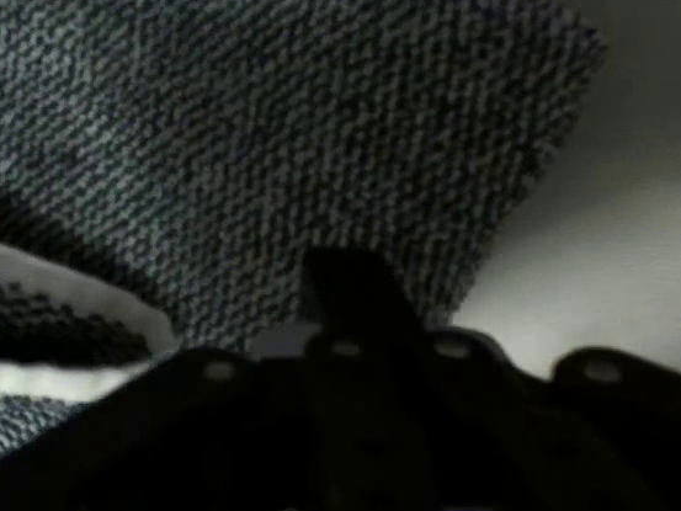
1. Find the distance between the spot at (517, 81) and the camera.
19.6cm
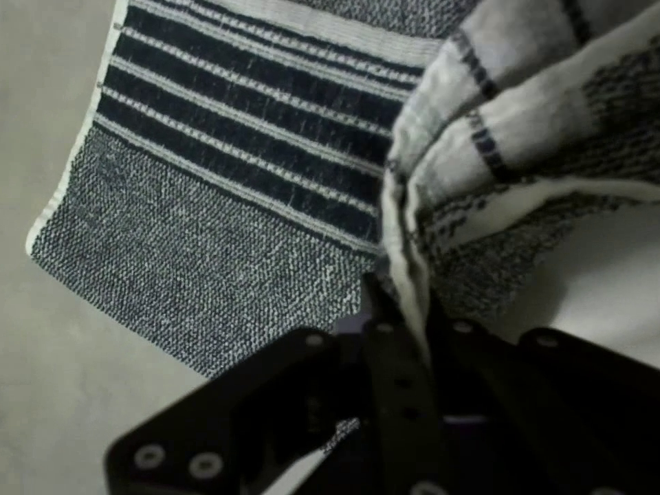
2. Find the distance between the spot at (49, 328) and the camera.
37.1cm
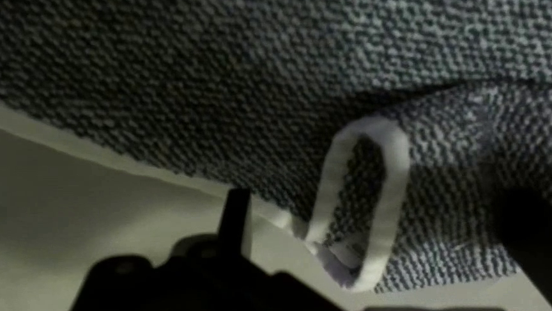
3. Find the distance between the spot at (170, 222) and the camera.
22.5cm
